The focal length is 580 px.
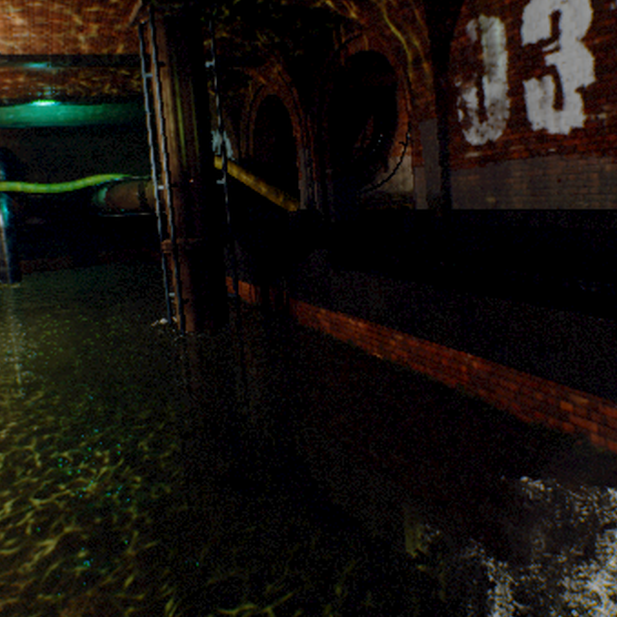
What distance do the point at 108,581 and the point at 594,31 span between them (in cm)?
1157

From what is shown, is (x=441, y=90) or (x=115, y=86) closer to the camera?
(x=441, y=90)

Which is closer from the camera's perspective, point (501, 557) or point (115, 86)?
point (501, 557)

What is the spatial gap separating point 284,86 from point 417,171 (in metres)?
4.99

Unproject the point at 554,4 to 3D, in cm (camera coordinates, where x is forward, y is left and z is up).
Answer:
(731, -323, 403)

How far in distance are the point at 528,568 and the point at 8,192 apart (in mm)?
21428

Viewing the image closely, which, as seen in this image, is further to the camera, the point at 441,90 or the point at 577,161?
the point at 441,90

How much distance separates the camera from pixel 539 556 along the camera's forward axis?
6.39 m

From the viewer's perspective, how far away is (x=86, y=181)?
22497 millimetres

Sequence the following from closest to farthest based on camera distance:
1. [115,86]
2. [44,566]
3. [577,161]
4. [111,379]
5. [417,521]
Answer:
1. [577,161]
2. [417,521]
3. [44,566]
4. [115,86]
5. [111,379]

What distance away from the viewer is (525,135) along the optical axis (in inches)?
322

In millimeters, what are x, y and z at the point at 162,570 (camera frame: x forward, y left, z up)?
(10923, 2603, -4520)

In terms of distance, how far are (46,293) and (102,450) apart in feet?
32.6

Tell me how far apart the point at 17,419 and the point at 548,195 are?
1762 cm

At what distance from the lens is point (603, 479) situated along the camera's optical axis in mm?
4939

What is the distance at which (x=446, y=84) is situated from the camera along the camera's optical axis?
9.40 m

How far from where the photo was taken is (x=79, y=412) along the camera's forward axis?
19271 millimetres

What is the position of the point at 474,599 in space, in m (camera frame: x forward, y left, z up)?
(7.57, -1.96, -3.39)

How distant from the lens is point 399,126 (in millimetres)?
20557

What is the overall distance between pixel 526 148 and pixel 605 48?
5.54 ft

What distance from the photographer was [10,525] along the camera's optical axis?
12.7m

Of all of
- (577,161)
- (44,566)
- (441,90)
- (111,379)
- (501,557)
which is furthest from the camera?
(111,379)

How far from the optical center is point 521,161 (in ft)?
27.4
